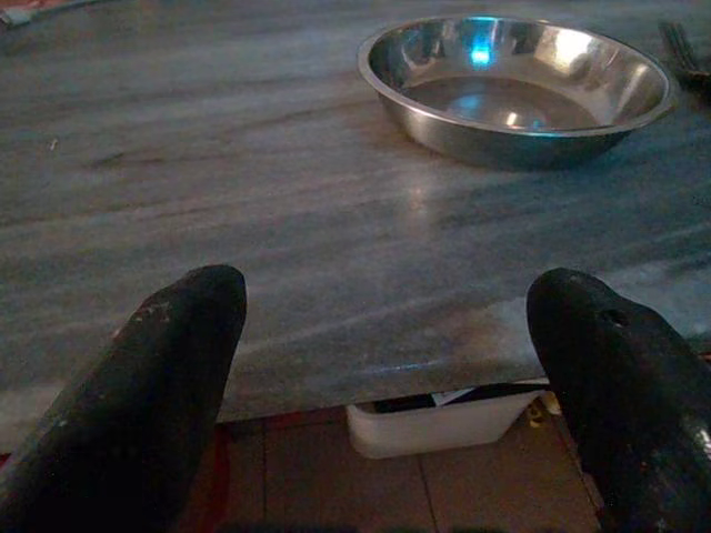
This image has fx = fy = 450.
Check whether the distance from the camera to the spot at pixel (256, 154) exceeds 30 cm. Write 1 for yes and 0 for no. 0
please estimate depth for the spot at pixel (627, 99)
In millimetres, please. around 217 mm
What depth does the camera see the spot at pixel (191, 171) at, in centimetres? around 18.5 cm
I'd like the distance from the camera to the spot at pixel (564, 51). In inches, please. around 9.2 in
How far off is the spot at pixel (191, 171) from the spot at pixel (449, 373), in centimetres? around 13.0 cm
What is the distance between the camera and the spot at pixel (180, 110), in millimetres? around 223 mm
